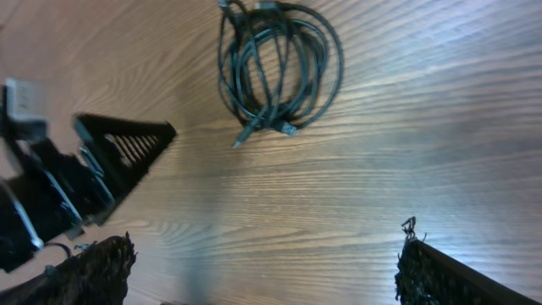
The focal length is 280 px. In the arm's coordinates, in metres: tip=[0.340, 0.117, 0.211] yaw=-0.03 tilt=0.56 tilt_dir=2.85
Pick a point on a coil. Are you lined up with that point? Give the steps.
Coil: at (333, 72)
Spot straight below the gripper: (382, 133)
Offset right in the picture ≈ -0.056 m
Offset up in the picture ≈ 0.057 m
Picture right, in the arm's axes = (cos(yaw), sin(yaw)) = (cos(-0.03), sin(-0.03)) = (1.000, -0.030)
Picture up, in the arm's axes = (-sin(yaw), cos(yaw)) = (0.030, 1.000)
Move = offset right × picture right + offset up × picture up = -0.056 × (1.000, -0.030) + 0.057 × (0.030, 1.000) = (-0.054, 0.059) m
New position = tip + move = (0.340, 0.117) + (-0.054, 0.059) = (0.286, 0.176) m
Distance to move = √((-0.054)² + 0.059²) = 0.080 m
Lined up (within 0.02 m)? 0.080 ≥ 0.02, so no
